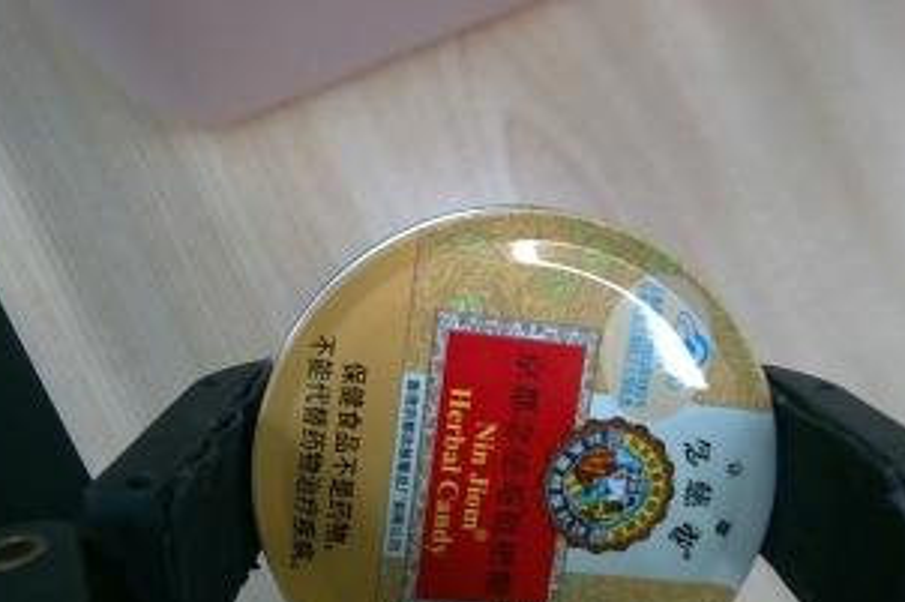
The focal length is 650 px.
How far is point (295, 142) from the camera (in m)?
0.164
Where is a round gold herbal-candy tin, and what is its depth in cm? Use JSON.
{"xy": [516, 429], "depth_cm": 7.8}
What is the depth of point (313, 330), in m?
0.076
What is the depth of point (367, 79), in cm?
16.6
